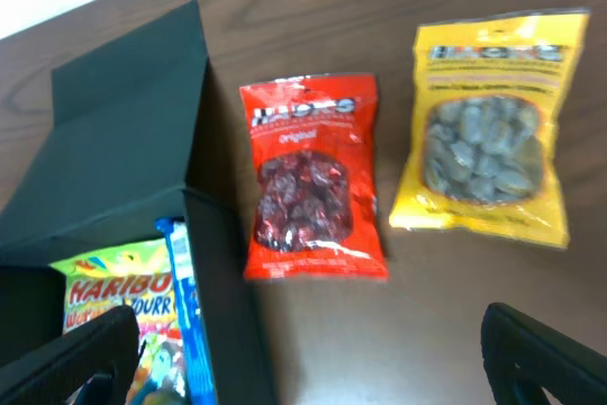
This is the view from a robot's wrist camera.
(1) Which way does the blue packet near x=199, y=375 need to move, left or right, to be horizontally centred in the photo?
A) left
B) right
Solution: B
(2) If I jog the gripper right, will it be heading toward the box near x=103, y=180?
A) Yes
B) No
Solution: B
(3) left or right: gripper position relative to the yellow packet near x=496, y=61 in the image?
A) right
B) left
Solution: B
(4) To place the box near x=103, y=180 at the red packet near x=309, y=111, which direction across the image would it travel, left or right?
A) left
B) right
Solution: B
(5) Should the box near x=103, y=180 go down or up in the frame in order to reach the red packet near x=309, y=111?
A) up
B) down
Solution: A
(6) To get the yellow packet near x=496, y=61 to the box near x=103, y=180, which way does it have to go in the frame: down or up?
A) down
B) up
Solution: A
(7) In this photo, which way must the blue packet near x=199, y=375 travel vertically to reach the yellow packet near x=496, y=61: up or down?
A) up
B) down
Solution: A
